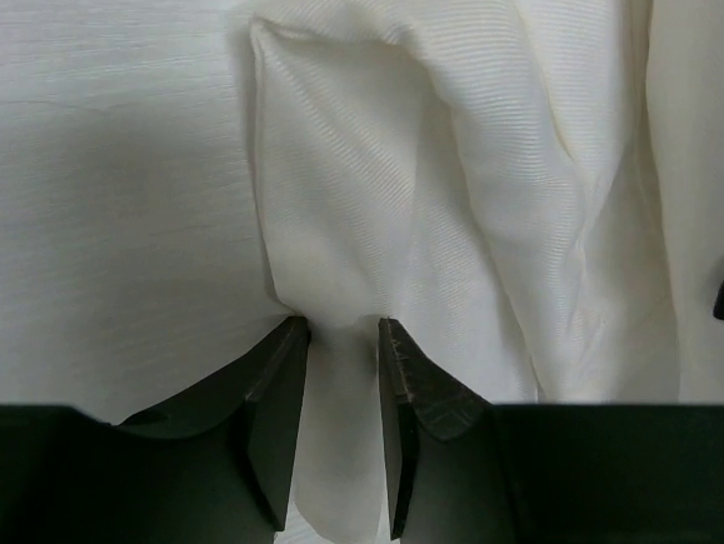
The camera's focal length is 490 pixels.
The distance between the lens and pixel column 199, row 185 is 12.3 cm.
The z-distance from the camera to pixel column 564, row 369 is 18.4 cm.
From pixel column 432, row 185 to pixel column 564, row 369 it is 9.2 cm.
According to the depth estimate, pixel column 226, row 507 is 6.8 cm from the camera.
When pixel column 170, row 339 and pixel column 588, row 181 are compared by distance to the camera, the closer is pixel column 170, row 339.
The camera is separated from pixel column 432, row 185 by 14.6 cm.
